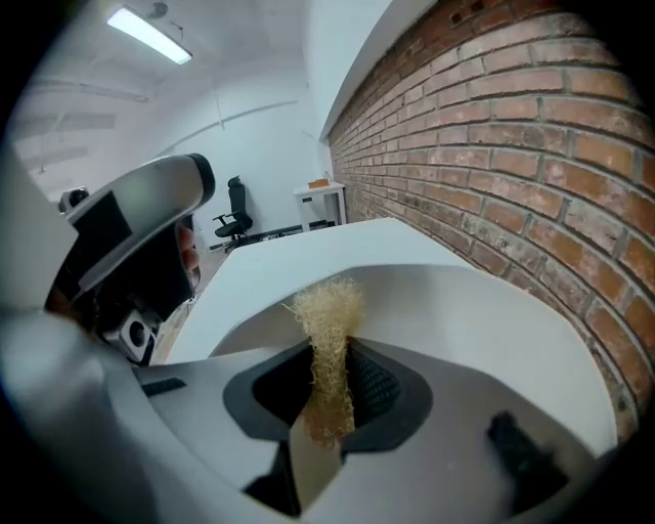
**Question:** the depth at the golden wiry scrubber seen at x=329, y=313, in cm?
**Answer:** 10.0cm from the camera.

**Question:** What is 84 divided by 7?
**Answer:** 84 divided by 7 is 12.

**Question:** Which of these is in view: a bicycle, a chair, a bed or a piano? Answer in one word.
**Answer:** Chair

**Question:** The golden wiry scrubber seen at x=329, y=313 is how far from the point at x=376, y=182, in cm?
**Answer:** I get 98.2cm.

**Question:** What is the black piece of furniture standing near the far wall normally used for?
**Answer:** It is a chair, which is normally used for sitting on.

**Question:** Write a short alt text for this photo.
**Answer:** A gripper holds a tuft of pale yellow fibrous material above a white surface, beside a brick wall.

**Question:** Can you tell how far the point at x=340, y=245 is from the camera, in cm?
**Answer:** Close to 41.6cm.

